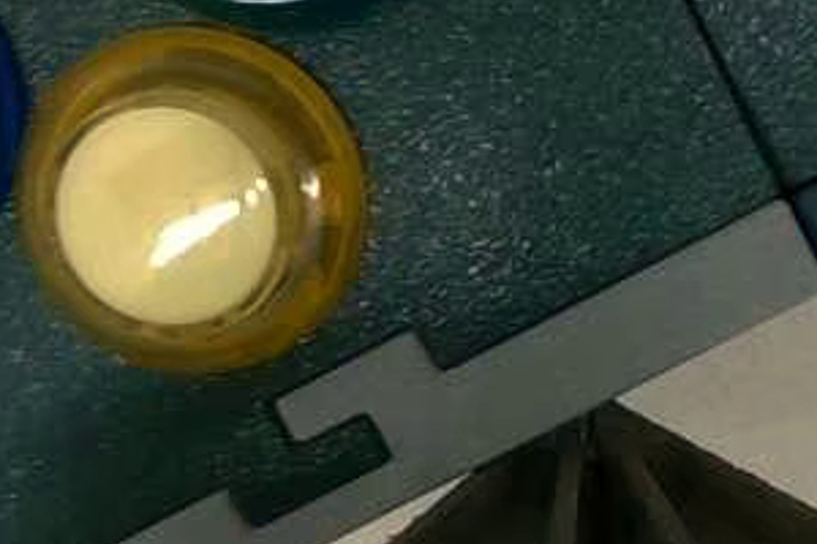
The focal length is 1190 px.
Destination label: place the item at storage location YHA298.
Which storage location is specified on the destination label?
The specified storage location is YHA298.

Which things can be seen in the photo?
The photo shows a round, glossy amber-yellow object with a pale centre, a dark green textured surface, a grey strip with notches, a pale area beyond the strip, part of a dark gripper, and partial blue and green objects at the edges.

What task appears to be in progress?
The gripper appears to be positioned near a round object on a panel, possibly to press or otherwise interact with it.

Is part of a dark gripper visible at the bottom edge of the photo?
Yes, it is.

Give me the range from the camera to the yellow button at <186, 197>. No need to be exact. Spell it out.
eleven centimetres

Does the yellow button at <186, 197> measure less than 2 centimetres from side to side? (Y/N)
N

